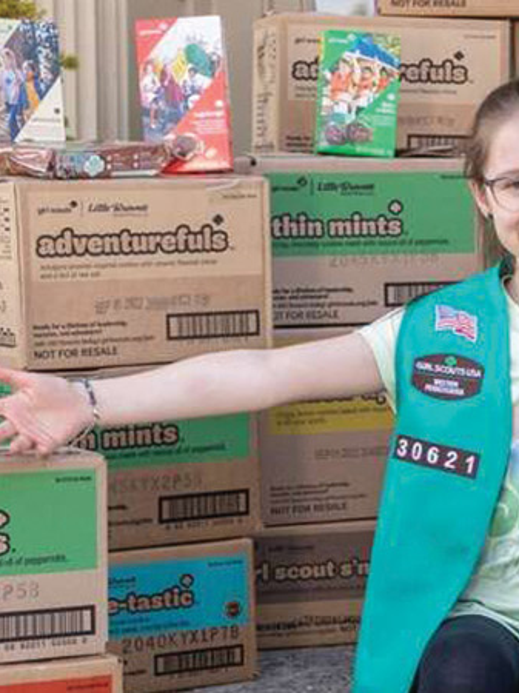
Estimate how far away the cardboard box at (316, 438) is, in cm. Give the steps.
Edges: (325, 327), (325, 523)
Actual size ≈ 31.7 cm
Size in the image = 523 − 327 = 196 px
Focal length ≈ 2470 px
Depth = focal length × actual size / size in the image = 2470 × 31.7 / 196 = 399.5 cm
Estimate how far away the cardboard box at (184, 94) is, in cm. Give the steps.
Edges: (177, 16), (189, 173)
Actual size ≈ 23.3 cm
Size in the image = √((189 − 177)² + (173 − 16)²) = 157 px
Depth = focal length × actual size / size in the image = 2470 × 23.3 / 157 = 366.6 cm
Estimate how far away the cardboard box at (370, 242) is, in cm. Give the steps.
Edges: (270, 245), (483, 245)
Actual size ≈ 34.1 cm
Size in the image = 483 − 270 = 213 px
Depth = focal length × actual size / size in the image = 2470 × 34.1 / 213 = 395.4 cm
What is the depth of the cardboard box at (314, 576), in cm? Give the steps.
Edges: (315, 523), (315, 647)
Actual size ≈ 20.3 cm
Size in the image = 647 − 523 = 124 px
Depth = focal length × actual size / size in the image = 2470 × 20.3 / 124 = 404.4 cm
